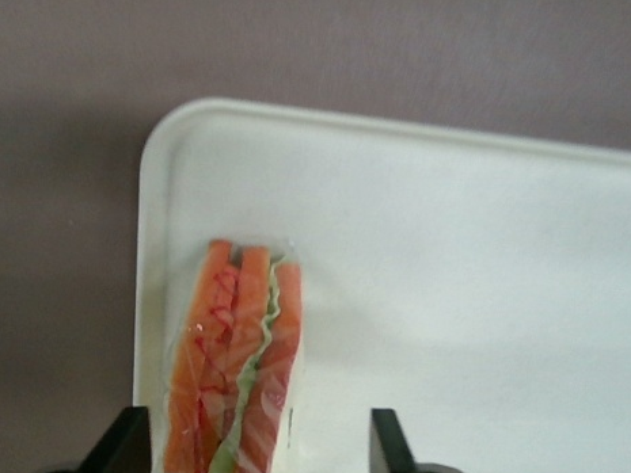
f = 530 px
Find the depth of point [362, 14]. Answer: 23 cm.
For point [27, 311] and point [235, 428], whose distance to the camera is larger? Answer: Point [27, 311].
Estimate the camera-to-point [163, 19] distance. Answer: 22 cm.
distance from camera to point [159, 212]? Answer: 24 cm.
